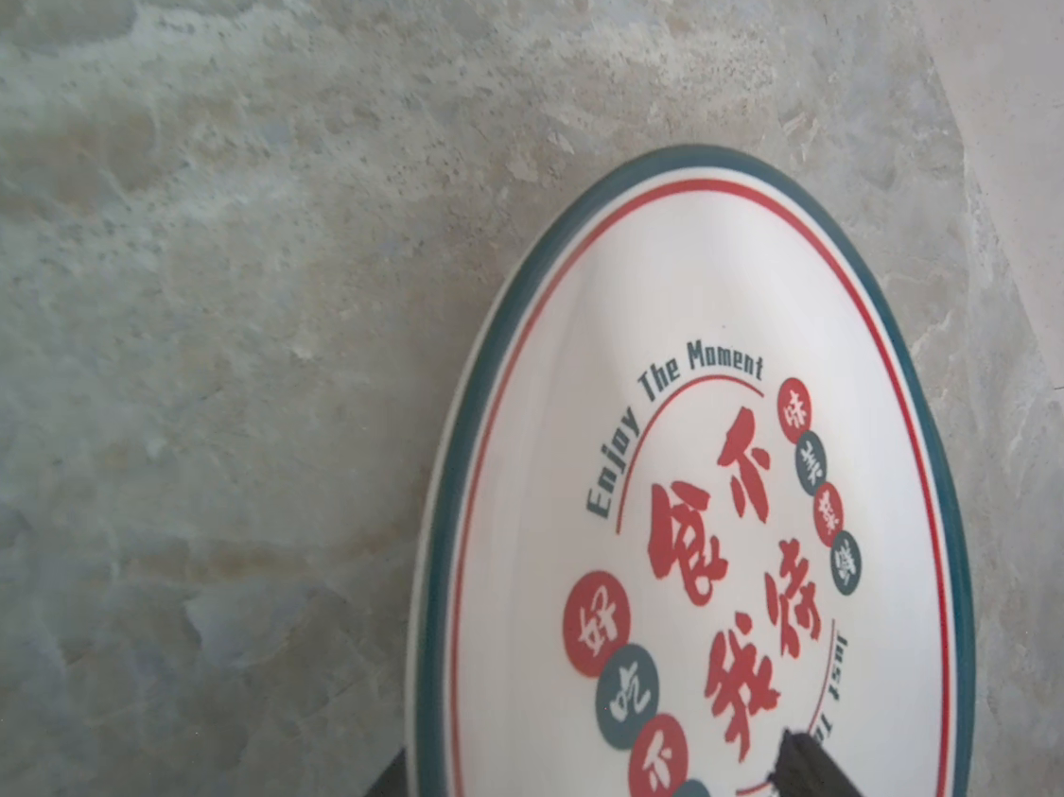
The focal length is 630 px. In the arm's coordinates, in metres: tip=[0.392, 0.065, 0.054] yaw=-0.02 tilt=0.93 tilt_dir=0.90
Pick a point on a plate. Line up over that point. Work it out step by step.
Plate: at (695, 576)
Spot straight below the gripper: (510, 737)
Error right in the image ≈ 0.056 m
Error up in the image ≈ 0.025 m
Image right, in the arm's axes = (cos(yaw), sin(yaw)) = (cos(-0.02), sin(-0.02)) = (1.000, -0.020)
Image up, in the arm's axes = (-sin(yaw), cos(yaw)) = (0.020, 1.000)
Move = error right * image right + error up * image up = 0.056 * (1.000, -0.020) + 0.025 * (0.020, 1.000) = (0.057, 0.024) m
Goal = tip + move = (0.392, 0.065) + (0.057, 0.024) = (0.449, 0.089) m
Length of the move = sqrt(0.057^2 + 0.024^2) = 0.062 m
Lined up before moving (within 0.02 m)? 0.062 >= 0.02, so no
